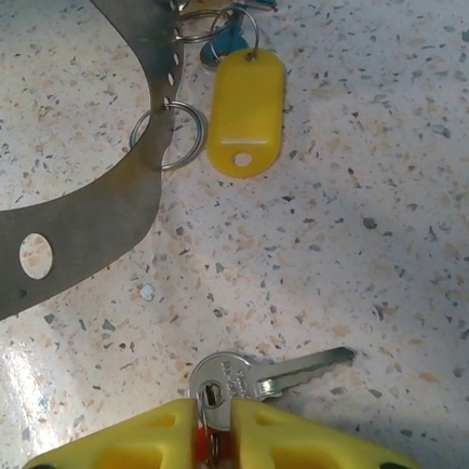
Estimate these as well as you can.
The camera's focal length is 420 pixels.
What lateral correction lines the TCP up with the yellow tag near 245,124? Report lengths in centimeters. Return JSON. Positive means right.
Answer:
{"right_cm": 1.0}
